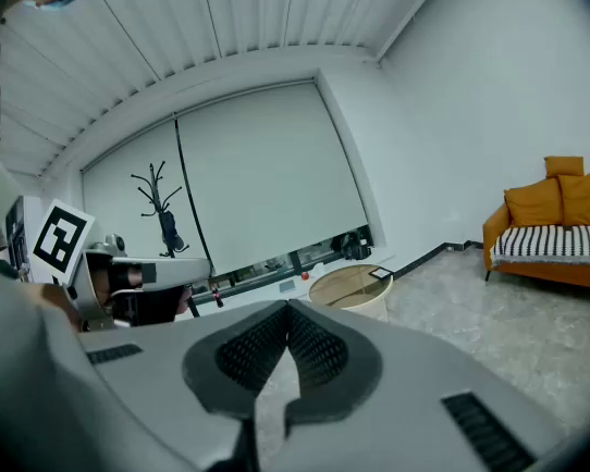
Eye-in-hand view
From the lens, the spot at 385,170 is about 1.6 m away.
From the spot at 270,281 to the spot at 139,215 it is 1.6 m.
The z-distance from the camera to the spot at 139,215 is 1.4 m.
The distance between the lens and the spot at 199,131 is 1.4 m.
